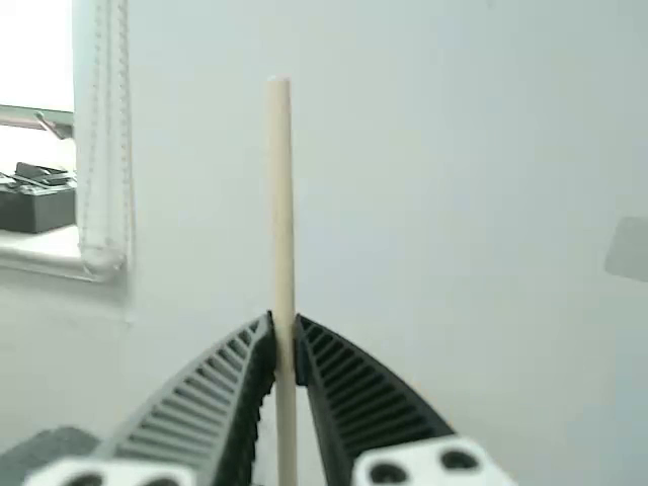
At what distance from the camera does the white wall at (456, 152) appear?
Seen from the camera, the white wall at (456, 152) lies at a depth of 16.8 inches.
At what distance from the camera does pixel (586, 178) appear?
Seen from the camera, pixel (586, 178) lies at a depth of 16.3 inches.
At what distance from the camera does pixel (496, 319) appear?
Seen from the camera, pixel (496, 319) lies at a depth of 18.4 inches.
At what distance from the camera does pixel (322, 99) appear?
Seen from the camera, pixel (322, 99) lies at a depth of 16.8 inches.
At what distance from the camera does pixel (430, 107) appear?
Seen from the camera, pixel (430, 107) lies at a depth of 16.4 inches.
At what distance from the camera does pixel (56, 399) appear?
Seen from the camera, pixel (56, 399) lies at a depth of 23.2 inches.
